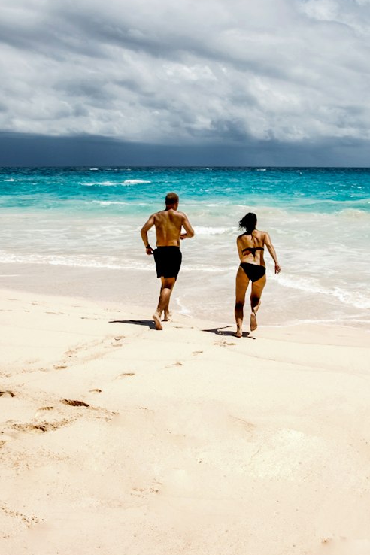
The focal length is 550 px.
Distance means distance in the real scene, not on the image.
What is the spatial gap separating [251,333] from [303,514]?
14.0ft

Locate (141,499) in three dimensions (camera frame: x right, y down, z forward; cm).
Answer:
(-27, 140, 363)

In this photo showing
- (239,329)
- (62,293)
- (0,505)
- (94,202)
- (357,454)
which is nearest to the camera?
(0,505)

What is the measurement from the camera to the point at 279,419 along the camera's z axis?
4532mm

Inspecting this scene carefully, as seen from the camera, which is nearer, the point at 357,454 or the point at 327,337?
the point at 357,454

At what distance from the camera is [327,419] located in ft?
15.1

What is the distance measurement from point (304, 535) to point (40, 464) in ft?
5.88

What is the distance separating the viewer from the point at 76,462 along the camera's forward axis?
396 centimetres

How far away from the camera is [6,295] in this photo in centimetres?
1000

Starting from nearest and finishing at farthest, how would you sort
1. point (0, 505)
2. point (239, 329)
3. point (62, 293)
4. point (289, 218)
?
point (0, 505) < point (239, 329) < point (62, 293) < point (289, 218)

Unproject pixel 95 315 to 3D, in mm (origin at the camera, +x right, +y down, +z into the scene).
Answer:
(-1370, 556, 8512)

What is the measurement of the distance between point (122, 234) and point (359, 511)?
16483 mm

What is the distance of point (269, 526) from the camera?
3442 mm

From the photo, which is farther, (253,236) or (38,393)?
(253,236)

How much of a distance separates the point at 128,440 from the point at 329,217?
23.6 m

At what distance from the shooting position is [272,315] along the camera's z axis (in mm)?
9253

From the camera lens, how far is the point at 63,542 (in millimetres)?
3232

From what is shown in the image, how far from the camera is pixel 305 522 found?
137 inches

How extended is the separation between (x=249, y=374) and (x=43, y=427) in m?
2.06

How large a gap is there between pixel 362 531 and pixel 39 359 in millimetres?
3552

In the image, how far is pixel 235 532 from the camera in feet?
11.1

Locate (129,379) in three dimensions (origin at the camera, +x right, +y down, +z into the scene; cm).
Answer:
(-51, 93, 519)

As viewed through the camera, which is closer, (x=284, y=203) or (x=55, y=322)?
(x=55, y=322)
